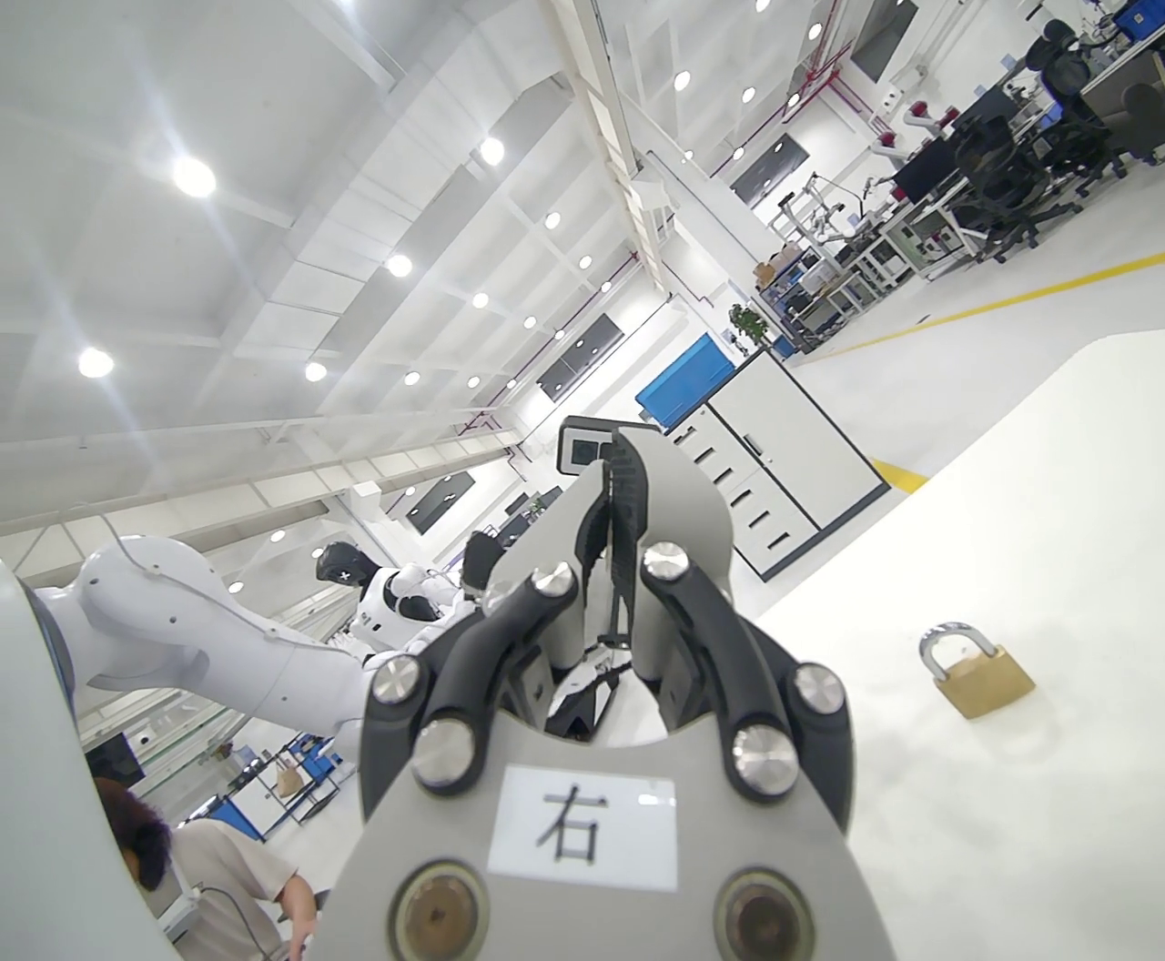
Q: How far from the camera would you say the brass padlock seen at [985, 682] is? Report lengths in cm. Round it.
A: 24
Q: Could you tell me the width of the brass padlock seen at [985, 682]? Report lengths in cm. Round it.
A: 4
